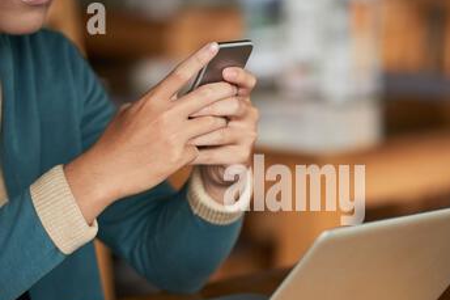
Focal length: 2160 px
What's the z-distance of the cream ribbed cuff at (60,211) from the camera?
about 205.7 cm
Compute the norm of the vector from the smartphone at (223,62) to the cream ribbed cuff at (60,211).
about 21.0 cm
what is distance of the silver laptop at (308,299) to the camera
about 191.2 cm
